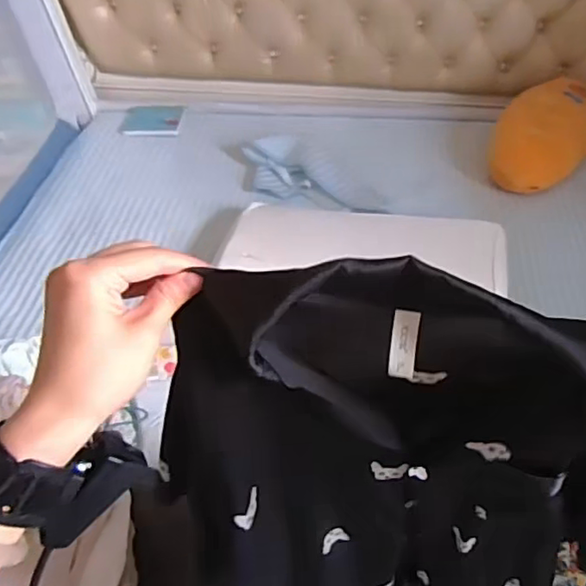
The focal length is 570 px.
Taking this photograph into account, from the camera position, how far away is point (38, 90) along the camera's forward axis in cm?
188.4

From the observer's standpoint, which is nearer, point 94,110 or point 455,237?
point 455,237

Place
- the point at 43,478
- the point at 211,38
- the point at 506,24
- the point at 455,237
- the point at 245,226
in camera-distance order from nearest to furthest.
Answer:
the point at 43,478 < the point at 455,237 < the point at 245,226 < the point at 506,24 < the point at 211,38

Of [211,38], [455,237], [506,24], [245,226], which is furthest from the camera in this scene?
[211,38]

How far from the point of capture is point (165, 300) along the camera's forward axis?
0.37 meters

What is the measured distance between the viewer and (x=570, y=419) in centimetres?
42.7

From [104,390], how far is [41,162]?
165.1 cm

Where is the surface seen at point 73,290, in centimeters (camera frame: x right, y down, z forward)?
(-11.2, 0.3, 34.2)

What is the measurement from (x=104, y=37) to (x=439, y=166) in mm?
1063

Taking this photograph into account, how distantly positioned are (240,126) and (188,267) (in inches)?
62.55

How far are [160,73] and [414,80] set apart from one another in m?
0.79

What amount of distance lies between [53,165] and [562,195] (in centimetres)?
140.3

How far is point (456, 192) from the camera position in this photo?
161.3cm

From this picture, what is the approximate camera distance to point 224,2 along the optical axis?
73.10 inches

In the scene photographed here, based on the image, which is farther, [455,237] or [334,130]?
[334,130]

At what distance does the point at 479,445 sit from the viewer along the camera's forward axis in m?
0.43

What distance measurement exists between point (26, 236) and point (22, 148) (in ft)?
1.54

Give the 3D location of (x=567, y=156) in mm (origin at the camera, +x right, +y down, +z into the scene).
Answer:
(776, -376, 1538)

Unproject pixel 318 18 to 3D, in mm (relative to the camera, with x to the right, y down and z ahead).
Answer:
(106, -781, 1822)

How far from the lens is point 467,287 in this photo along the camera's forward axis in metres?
0.33

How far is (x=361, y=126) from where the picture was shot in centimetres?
185.8

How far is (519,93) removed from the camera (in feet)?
5.92

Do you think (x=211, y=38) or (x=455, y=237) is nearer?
(x=455, y=237)
